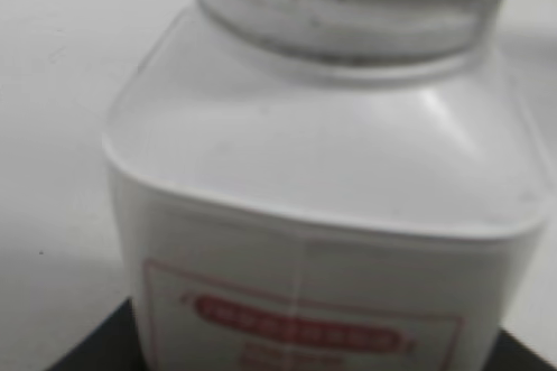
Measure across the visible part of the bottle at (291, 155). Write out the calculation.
Real size: about 17.2 cm
Endpoints: (108, 155), (544, 155)
Apparent size = 544 - 108 = 436 px
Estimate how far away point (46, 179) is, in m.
0.192
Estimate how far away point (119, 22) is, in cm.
29.4
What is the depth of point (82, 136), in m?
0.213
